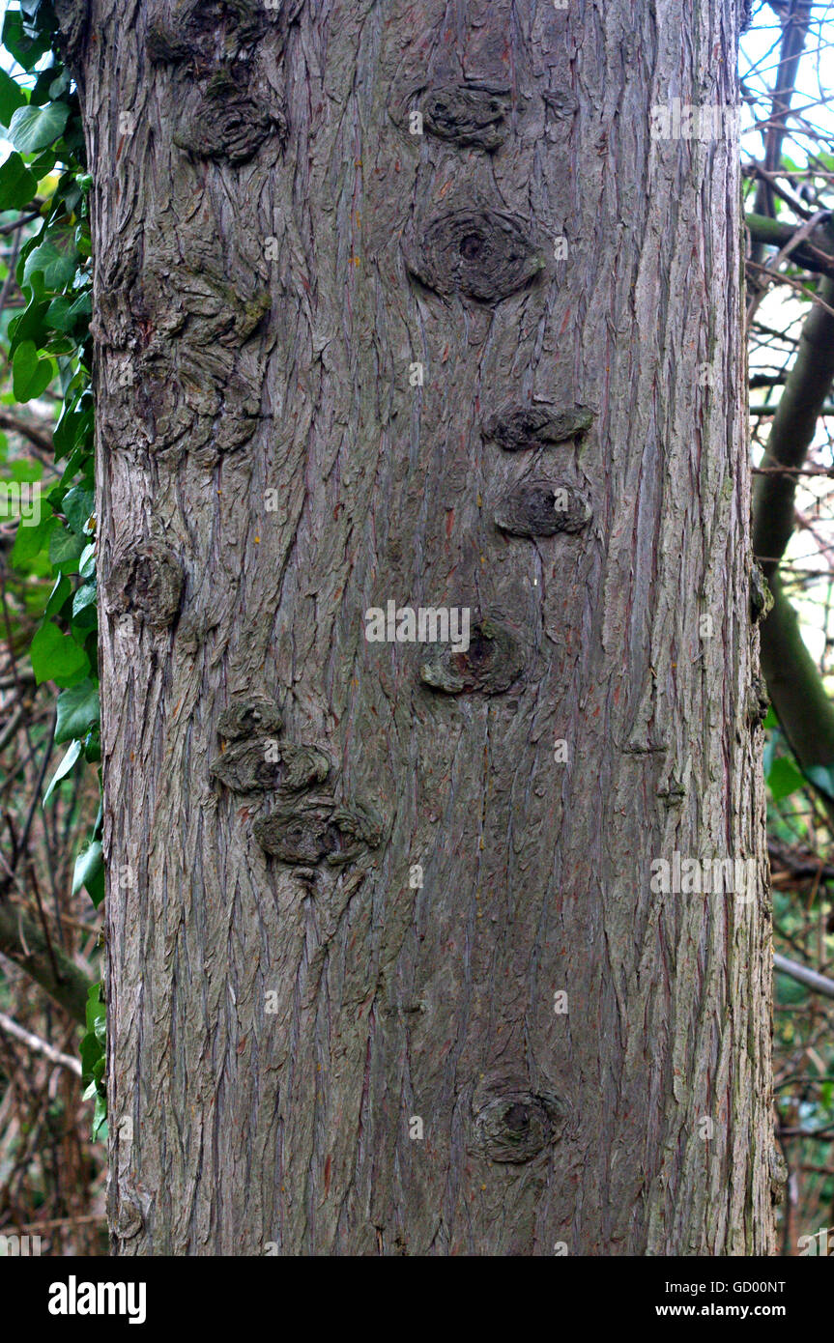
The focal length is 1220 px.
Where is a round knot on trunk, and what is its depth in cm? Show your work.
Pixel: (474, 254)
Edges: (407, 254), (540, 255)
Apparent span = sqrt((540 - 407)^2 + (255 - 254)^2) = 133 px
Actual span: about 10.0 cm
Distance = focal length * actual span / apparent span = 1220 * 10.0 / 133 = 91.7 cm
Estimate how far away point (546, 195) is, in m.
0.93
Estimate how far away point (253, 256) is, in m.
0.94
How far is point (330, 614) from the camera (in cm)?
92.3
